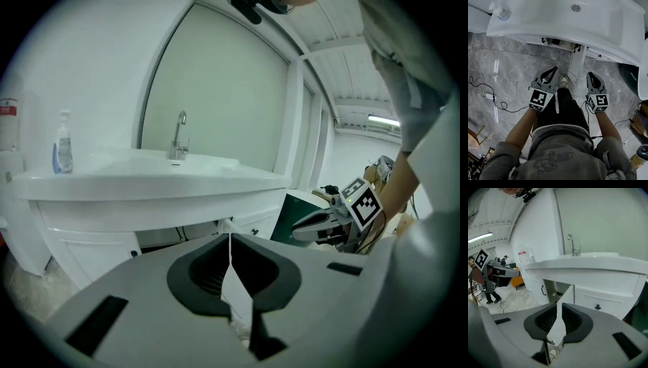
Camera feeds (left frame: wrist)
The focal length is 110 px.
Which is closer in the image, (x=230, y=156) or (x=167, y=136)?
(x=167, y=136)

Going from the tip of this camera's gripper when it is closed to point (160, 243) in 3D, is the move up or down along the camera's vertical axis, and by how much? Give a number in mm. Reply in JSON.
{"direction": "down", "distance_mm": 457}

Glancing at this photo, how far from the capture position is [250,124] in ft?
3.383

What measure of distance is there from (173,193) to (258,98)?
1.288 meters

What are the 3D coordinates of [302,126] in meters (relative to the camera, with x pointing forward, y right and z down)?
(1.592, 1.291, -1.013)

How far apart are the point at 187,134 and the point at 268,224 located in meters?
0.826

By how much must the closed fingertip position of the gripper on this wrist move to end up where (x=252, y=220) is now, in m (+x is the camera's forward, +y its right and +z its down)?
(0.310, 0.082, 0.098)

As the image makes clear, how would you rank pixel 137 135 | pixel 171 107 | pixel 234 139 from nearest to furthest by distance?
1. pixel 137 135
2. pixel 171 107
3. pixel 234 139

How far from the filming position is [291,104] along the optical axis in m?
1.164

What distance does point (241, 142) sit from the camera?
1.042m

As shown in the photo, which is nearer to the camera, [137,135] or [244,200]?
[244,200]

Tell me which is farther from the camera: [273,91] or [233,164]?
[273,91]

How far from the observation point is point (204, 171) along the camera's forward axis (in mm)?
625

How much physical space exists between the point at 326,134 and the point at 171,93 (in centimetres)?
301.7

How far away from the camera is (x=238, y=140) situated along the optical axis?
101.4cm

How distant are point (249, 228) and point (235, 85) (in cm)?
116.7

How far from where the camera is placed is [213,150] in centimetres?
91.3

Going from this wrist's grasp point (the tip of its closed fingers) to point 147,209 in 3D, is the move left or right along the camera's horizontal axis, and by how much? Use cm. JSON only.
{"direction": "left", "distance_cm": 19.7}

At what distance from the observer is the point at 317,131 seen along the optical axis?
64.68 inches

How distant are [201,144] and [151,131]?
0.381 meters

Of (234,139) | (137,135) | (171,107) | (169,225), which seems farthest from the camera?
(234,139)

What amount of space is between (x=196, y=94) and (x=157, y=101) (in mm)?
299

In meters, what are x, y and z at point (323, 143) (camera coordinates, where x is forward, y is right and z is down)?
(2.004, 2.170, -0.927)

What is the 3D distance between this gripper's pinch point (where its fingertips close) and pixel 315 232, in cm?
17.0

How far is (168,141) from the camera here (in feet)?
2.272

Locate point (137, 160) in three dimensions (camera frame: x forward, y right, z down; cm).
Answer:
(47.0, -49.6, -11.9)

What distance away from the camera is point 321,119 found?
76.19 inches
